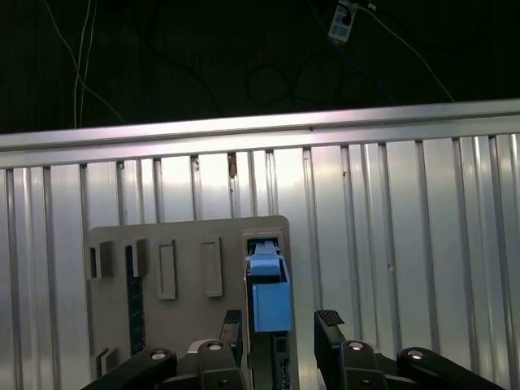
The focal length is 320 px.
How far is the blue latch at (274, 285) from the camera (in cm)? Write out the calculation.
Actual span ≈ 2.1 cm
Edge pixels: (252, 288), (289, 284)
Span in the image = √((289 − 252)² + (288 − 284)²) = 37 px
Depth = focal length × actual span ÷ span in the image = 320 × 2.1 ÷ 37 = 18.2 cm
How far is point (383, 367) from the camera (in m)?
0.114
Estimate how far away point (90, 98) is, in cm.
119.8
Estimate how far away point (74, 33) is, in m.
1.205
